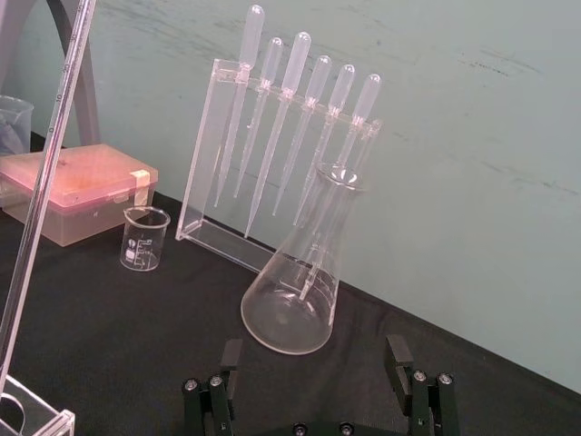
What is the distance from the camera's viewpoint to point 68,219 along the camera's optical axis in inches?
12.37

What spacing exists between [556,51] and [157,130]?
0.701 meters

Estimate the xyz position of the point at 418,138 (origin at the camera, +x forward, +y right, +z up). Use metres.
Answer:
(0.585, 0.204, 0.140)

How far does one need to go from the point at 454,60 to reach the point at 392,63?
90mm

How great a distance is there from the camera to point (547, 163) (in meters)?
0.536

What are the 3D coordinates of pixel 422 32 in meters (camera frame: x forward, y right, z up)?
(0.536, 0.194, 0.290)

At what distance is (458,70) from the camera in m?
0.535

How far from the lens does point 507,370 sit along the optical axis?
377mm

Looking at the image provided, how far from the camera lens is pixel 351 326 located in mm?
358

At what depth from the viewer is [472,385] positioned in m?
0.340

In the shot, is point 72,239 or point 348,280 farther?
point 348,280

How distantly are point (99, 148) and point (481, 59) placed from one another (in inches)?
21.01

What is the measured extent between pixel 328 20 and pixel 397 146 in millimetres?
233

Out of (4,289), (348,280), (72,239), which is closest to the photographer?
(4,289)

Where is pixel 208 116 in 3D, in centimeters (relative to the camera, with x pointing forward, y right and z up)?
(33.5, -8.0, 10.1)

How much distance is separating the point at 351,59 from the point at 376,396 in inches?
19.76

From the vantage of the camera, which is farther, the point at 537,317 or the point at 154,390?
the point at 537,317

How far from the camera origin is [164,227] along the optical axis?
1.050 ft

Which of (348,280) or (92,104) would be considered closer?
(92,104)

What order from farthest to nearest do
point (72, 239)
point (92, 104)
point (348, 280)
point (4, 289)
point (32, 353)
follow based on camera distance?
1. point (348, 280)
2. point (92, 104)
3. point (72, 239)
4. point (4, 289)
5. point (32, 353)

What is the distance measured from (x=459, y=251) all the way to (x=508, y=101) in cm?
24.9

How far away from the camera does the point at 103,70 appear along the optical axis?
747 millimetres

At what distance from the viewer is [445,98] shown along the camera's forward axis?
55.4 centimetres
